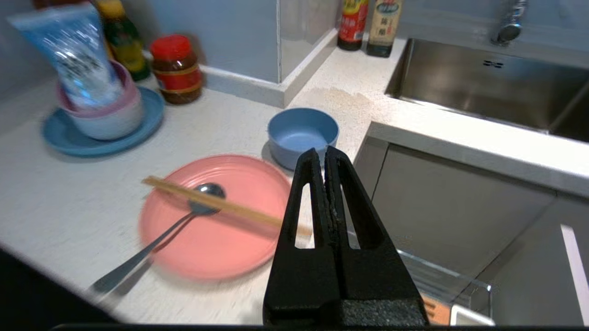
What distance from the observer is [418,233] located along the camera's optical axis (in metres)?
0.769

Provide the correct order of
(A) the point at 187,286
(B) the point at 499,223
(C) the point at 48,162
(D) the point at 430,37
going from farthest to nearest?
(D) the point at 430,37 > (B) the point at 499,223 > (C) the point at 48,162 > (A) the point at 187,286

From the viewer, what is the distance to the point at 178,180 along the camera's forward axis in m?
0.437

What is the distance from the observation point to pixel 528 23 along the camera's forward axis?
2.810 feet

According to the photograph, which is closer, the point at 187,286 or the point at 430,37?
the point at 187,286

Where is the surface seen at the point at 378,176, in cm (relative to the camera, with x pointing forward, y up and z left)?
(69.0, -1.0, -19.9)

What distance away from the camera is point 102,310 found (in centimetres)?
32.0

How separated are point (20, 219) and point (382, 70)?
735 mm

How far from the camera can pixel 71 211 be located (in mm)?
407

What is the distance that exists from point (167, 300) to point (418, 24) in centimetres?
104.9

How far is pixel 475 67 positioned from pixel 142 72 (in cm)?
90.2

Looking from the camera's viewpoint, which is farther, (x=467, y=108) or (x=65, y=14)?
(x=467, y=108)

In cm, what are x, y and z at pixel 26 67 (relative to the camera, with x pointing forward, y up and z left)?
(55.2, 19.5, 49.0)

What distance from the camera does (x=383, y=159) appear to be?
0.651 metres

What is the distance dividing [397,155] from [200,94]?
42.8 centimetres

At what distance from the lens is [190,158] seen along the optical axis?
48.9cm

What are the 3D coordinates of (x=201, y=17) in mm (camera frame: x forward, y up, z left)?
(526, 274, 159)

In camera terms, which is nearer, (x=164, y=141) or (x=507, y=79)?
(x=164, y=141)

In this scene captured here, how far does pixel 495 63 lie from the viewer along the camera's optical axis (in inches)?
33.44

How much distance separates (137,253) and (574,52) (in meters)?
1.161

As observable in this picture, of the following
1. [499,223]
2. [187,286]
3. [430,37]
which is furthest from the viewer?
[430,37]

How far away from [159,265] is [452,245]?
0.700 metres

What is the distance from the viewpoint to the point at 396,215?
2.480 feet
